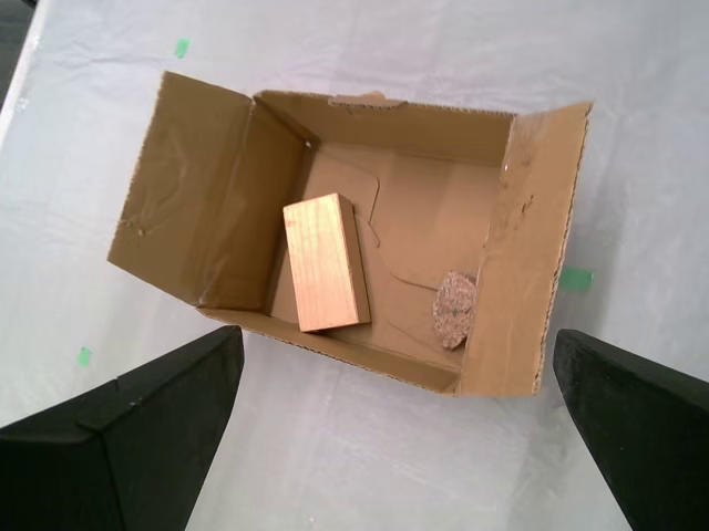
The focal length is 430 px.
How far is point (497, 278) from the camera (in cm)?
25.4
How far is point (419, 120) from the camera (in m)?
0.330
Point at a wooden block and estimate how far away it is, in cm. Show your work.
Position in the image: (321, 229)
Edge pixels: (316, 198), (335, 326)
Size in pixels = sqrt((335 - 316)^2 + (326 - 198)^2) = 129 px
Physical size ≈ 11.9 cm
Depth = focal length * physical size / size in pixels = 430 * 11.9 / 129 = 39.7 cm
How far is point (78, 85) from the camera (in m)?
0.599
